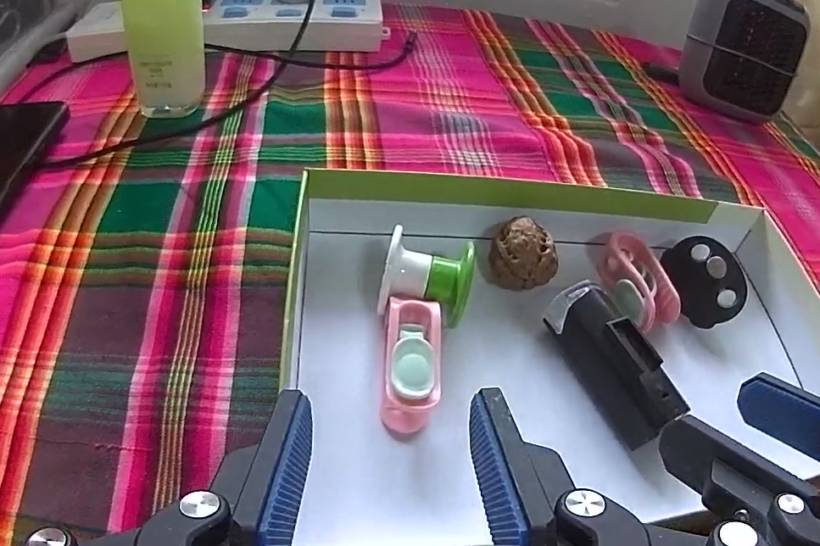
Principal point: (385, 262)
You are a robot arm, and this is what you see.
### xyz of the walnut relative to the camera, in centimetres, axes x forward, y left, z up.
(20.3, -5.3, 0.5)

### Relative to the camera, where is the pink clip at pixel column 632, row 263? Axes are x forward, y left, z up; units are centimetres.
(22.2, -11.1, 0.4)

